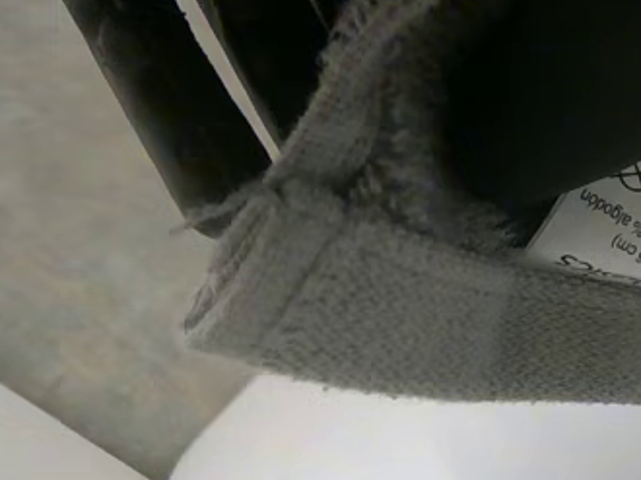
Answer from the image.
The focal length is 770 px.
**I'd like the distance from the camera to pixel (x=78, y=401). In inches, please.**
29.6 in

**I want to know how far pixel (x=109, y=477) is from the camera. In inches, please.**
28.4 in

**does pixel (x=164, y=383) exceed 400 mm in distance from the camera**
yes

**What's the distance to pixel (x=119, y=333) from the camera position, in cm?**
73.7 cm

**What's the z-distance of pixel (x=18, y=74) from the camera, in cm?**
65.8 cm

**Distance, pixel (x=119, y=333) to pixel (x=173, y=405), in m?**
0.091 m

